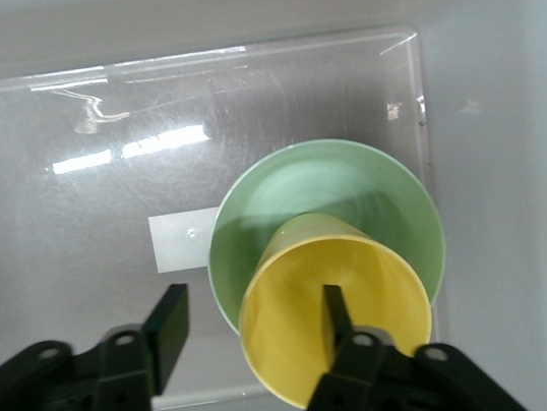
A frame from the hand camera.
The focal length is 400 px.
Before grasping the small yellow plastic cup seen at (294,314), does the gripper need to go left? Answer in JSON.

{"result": false}

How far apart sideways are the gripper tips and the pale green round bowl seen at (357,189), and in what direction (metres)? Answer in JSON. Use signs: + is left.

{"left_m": -0.058}

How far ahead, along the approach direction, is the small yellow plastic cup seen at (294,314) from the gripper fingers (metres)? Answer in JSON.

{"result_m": 0.047}

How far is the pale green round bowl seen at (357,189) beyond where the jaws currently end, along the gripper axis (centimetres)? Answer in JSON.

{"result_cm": 8.1}

